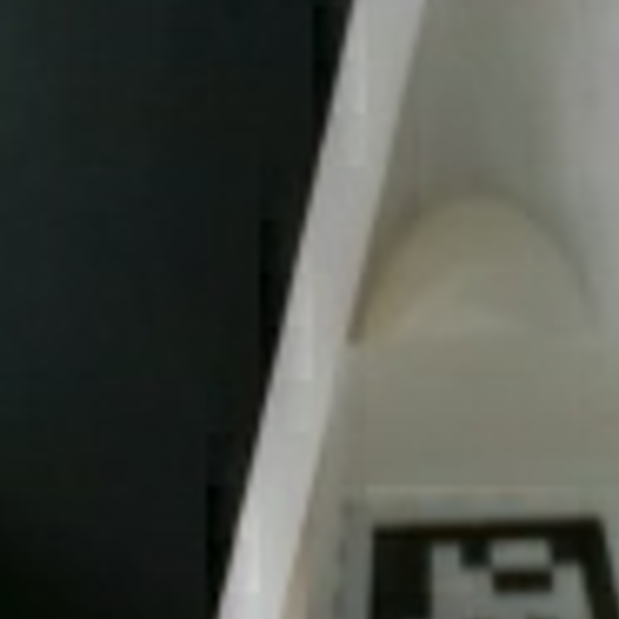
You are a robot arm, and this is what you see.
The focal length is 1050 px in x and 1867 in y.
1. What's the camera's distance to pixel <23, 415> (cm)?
15.4 centimetres.
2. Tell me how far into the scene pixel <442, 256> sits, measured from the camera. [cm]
13.2 centimetres.
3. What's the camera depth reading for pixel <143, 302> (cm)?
14.8 centimetres.
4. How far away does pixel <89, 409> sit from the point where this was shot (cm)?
15.2 centimetres.
